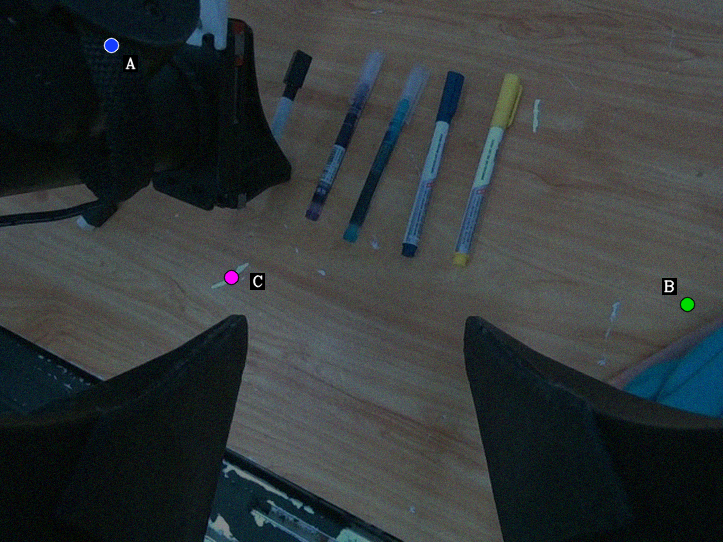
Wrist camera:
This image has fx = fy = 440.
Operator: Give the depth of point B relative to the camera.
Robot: Its depth is about 26.1 cm.
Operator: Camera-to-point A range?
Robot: It's about 11.9 cm away.
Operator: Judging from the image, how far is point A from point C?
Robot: Somewhere around 22.3 cm.
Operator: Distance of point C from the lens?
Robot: Looks like 33.0 cm.
